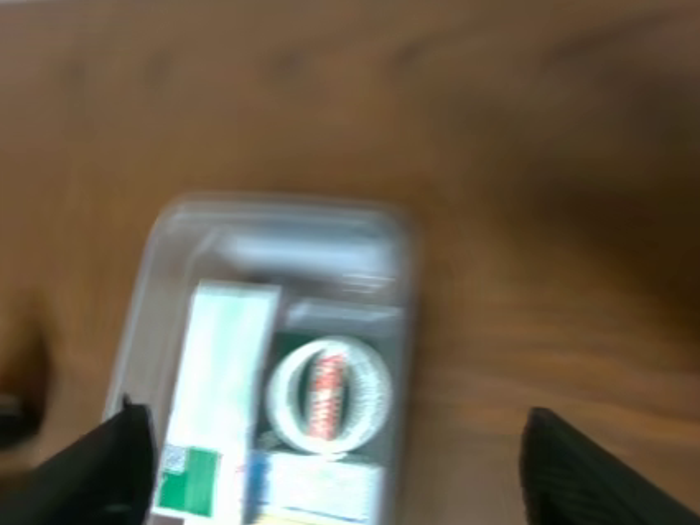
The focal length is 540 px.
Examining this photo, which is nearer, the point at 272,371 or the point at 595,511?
the point at 595,511

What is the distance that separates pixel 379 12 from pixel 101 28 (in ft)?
0.84

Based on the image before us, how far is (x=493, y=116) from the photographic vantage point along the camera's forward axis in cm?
36.6

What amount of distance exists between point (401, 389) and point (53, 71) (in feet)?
1.36

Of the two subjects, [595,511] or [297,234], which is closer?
[595,511]

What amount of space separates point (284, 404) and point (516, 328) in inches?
5.72

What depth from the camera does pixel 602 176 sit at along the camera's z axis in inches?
13.33

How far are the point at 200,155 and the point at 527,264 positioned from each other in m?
0.25

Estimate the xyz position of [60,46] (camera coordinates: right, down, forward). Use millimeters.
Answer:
(-265, -198, 476)

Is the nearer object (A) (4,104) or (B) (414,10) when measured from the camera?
(B) (414,10)

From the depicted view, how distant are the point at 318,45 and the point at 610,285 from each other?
27.4 cm

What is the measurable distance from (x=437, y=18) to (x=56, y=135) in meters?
0.33

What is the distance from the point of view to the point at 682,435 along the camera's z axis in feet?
0.95

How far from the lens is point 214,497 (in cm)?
27.3

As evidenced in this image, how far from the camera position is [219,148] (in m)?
0.41

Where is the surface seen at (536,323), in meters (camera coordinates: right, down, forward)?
(0.111, 0.036, 0.322)

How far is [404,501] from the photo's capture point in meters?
0.31

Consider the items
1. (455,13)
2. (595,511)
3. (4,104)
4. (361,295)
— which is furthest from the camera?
(4,104)

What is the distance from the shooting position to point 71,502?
0.222ft

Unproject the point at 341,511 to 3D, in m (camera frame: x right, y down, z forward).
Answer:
(-0.004, 0.130, 0.281)

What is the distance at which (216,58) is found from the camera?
1.420 ft

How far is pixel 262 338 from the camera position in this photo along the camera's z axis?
29.1 cm

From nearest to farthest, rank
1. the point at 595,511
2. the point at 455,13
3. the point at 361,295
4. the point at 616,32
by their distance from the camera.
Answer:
the point at 595,511 < the point at 361,295 < the point at 616,32 < the point at 455,13
